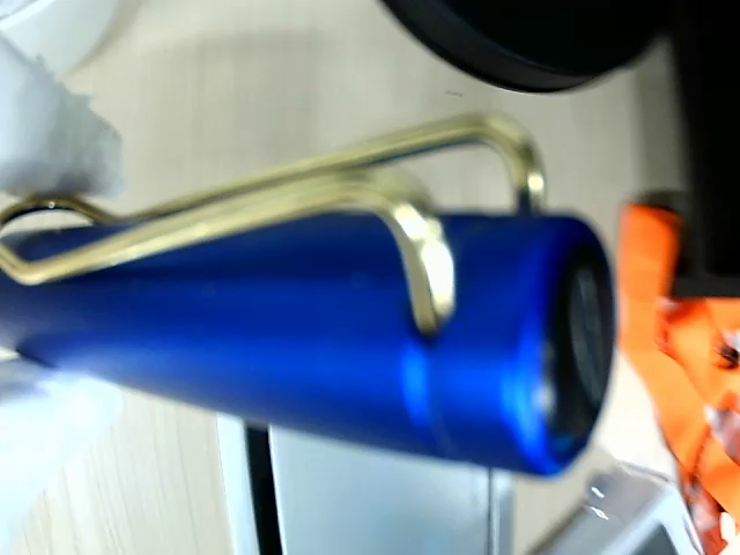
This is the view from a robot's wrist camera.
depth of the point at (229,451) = 0.233 m
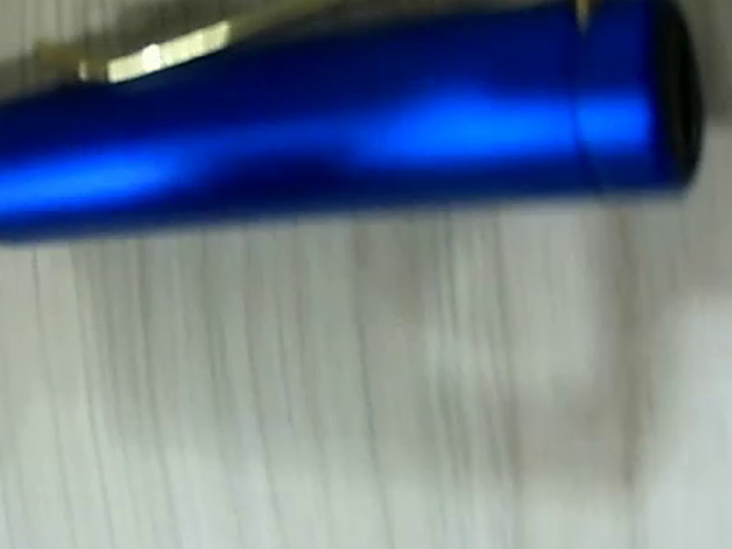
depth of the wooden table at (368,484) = 0.078 m
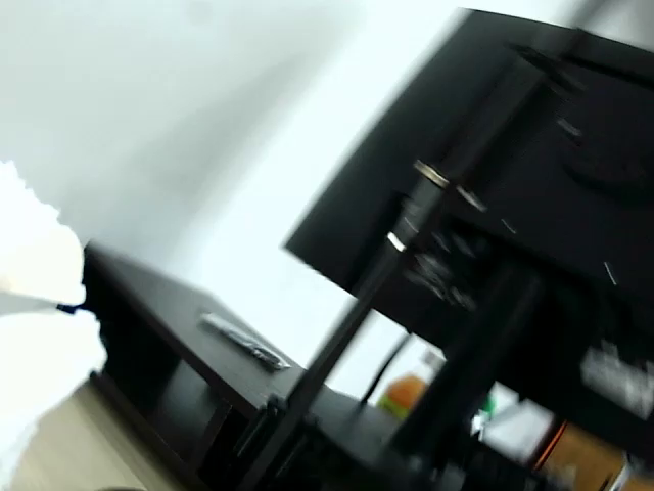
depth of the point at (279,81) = 0.740 m
